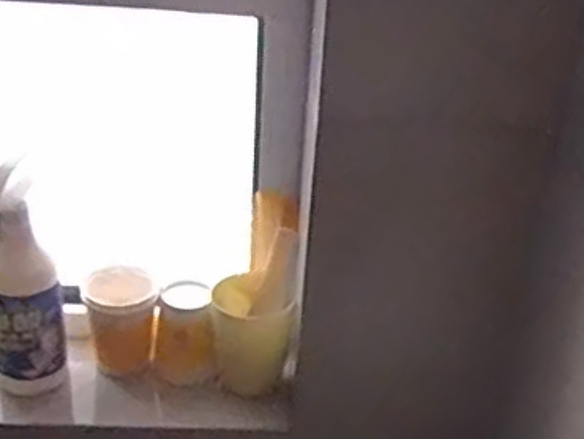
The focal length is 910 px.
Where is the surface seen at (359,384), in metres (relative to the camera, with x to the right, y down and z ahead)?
(0.060, 0.148, 0.805)

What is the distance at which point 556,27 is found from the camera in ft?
2.164

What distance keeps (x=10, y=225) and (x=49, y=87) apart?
113 millimetres

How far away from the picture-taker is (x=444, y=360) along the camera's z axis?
78.6 centimetres

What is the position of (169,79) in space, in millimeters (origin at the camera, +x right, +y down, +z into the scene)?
(-98, -111, 747)

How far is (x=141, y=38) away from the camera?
0.721 metres

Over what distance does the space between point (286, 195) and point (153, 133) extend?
12.1 centimetres

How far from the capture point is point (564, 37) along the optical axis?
2.164ft

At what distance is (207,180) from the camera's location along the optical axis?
79.4cm

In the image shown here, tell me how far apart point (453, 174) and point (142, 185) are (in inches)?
10.42

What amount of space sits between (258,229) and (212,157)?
74 millimetres

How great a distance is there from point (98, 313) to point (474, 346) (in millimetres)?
328

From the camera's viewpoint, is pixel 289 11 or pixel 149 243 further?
pixel 149 243

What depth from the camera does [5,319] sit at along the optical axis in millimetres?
737

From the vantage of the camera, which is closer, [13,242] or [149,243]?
[13,242]

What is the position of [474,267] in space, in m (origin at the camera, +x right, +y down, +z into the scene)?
(0.153, 0.041, 0.756)

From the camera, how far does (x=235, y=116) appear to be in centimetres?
77.1

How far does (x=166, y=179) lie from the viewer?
0.790 metres

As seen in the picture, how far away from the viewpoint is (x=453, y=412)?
0.793 m

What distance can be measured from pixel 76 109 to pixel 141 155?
65 millimetres
